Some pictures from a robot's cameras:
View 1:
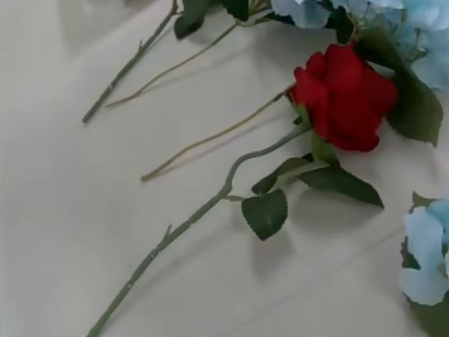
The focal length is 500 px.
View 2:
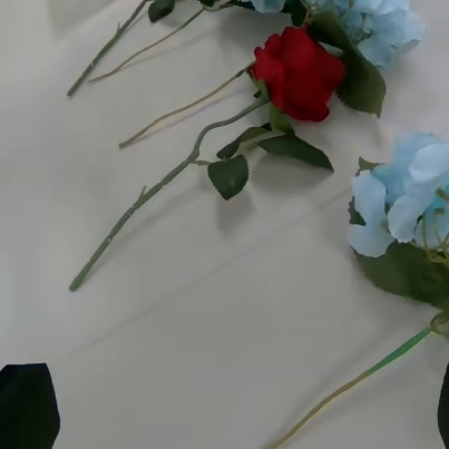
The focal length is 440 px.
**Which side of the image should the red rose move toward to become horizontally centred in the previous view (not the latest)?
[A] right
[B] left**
B

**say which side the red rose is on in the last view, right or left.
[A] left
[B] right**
B

